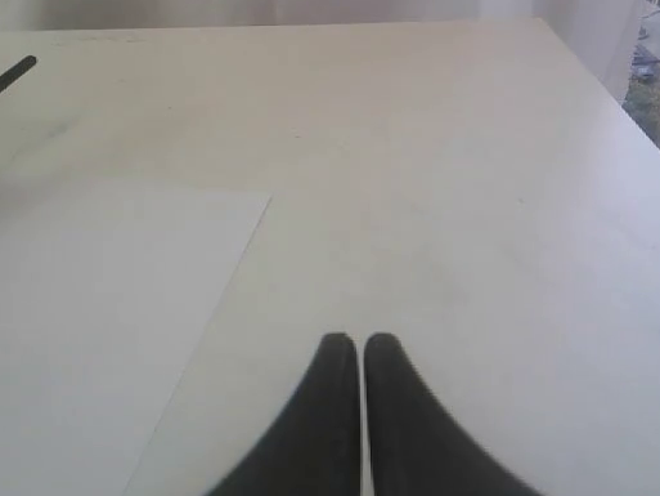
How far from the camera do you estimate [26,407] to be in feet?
0.989

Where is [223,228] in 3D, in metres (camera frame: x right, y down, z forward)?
(-0.068, -0.012, 0.405)

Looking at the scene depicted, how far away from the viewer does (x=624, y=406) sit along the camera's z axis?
0.947 feet

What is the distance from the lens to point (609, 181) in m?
0.431

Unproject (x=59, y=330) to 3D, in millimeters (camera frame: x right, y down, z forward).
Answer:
(-140, 42, 339)

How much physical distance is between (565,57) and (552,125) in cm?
14.5

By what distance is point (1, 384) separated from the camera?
1.025 feet

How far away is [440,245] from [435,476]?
1.044ft

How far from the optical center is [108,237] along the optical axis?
0.403 m

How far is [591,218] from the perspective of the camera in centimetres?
39.9

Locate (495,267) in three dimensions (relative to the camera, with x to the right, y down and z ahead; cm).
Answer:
(9.6, 1.1, 36.5)

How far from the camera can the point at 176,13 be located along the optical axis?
29.28 inches

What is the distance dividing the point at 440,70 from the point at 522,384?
0.367 m

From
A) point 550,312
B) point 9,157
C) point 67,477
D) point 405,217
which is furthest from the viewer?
point 9,157

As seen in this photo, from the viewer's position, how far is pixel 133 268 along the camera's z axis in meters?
0.377

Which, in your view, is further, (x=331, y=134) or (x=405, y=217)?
(x=331, y=134)

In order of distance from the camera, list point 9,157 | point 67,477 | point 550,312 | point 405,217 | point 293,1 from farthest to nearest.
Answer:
point 293,1, point 9,157, point 405,217, point 550,312, point 67,477

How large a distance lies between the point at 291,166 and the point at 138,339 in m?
0.182

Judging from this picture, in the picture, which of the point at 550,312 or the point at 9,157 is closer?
the point at 550,312

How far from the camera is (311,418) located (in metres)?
0.087

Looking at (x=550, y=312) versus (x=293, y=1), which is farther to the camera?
(x=293, y=1)

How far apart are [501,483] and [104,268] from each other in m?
0.342

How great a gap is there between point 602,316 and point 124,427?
24.2cm
